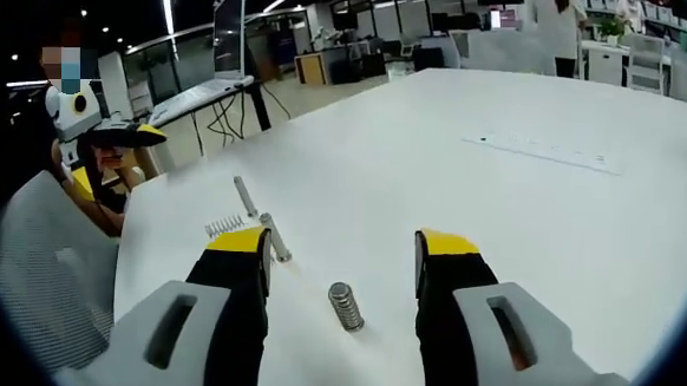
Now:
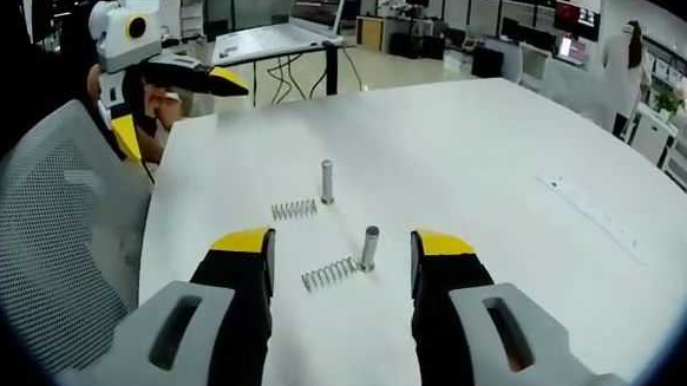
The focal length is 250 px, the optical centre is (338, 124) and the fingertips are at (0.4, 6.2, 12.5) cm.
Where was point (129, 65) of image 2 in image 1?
[79, 134]
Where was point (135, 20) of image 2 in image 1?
[77, 98]
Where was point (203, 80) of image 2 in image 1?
[135, 138]
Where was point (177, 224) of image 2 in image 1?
[143, 269]
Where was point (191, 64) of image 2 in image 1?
[124, 125]
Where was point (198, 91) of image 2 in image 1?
[134, 147]
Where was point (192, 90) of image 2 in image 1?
[129, 147]
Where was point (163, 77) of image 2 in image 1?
[106, 141]
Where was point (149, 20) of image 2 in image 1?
[88, 96]
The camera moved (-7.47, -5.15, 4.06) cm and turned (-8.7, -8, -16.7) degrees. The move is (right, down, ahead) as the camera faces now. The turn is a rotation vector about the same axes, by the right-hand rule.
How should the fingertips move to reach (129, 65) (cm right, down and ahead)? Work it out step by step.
Same point in image 1: (79, 134)
Lens distortion: too large to triangulate
Estimated depth ≈ 17.8 cm
Right of the camera ≈ -20.6 cm
Down from the camera ≈ -5.9 cm
Offset = (right, down, depth) − fingertips = (-20.6, -5.9, 17.8) − (0.4, 6.2, 12.5) = (-21.0, -12.1, 5.3) cm
Between the fingers? no
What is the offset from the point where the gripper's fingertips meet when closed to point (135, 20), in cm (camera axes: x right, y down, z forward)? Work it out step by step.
Same point in image 1: (77, 98)
Lens distortion: too large to triangulate
Estimated depth ≈ 16.7 cm
Right of the camera ≈ -19.7 cm
Down from the camera ≈ -10.1 cm
Offset = (right, down, depth) − fingertips = (-19.7, -10.1, 16.7) − (0.4, 6.2, 12.5) = (-20.1, -16.3, 4.2) cm
Between the fingers? no
